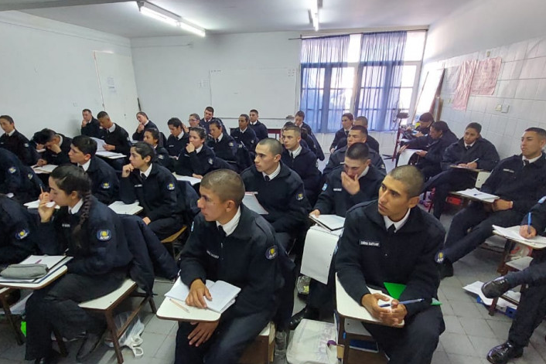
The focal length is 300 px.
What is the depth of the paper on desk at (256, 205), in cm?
290.0
